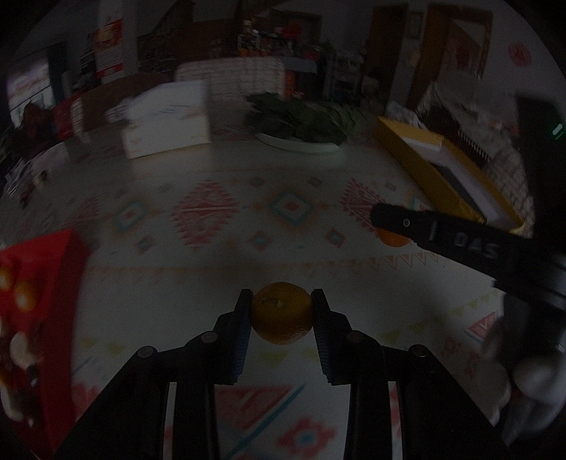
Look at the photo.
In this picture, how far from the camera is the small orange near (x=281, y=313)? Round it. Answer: 9 centimeters
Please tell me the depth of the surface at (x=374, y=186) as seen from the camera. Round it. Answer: 27 centimeters
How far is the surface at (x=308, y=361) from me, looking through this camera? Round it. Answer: 13 centimeters
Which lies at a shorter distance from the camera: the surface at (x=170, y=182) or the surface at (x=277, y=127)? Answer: the surface at (x=170, y=182)
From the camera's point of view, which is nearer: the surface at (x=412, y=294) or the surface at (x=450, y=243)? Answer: the surface at (x=450, y=243)
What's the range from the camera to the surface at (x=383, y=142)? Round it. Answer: 37 centimeters
